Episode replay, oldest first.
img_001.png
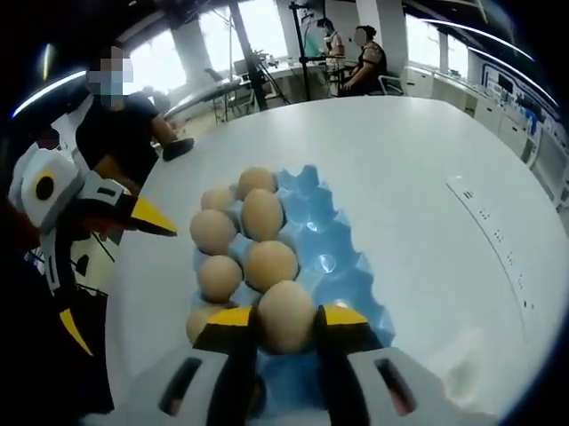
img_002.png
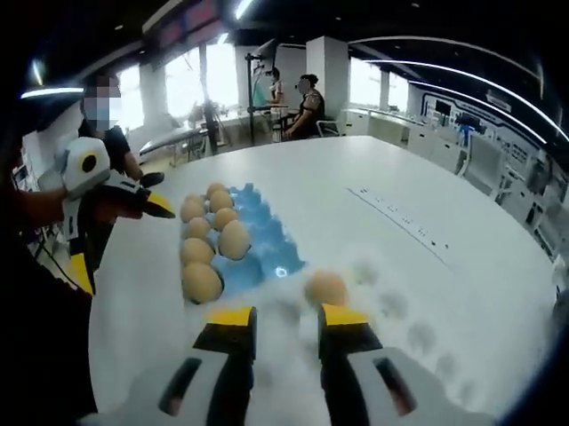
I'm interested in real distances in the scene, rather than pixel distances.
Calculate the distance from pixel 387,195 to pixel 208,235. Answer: 382 mm.
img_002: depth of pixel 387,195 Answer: 392 mm.
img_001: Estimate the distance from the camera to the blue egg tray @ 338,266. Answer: 144 mm.
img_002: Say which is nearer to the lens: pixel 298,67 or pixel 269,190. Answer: Pixel 269,190.
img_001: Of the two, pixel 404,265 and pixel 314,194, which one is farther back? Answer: Pixel 314,194.
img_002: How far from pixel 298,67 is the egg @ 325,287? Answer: 5000 mm.
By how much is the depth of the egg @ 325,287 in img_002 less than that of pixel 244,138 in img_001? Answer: 221 mm.
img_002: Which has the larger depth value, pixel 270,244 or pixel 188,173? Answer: Pixel 188,173.
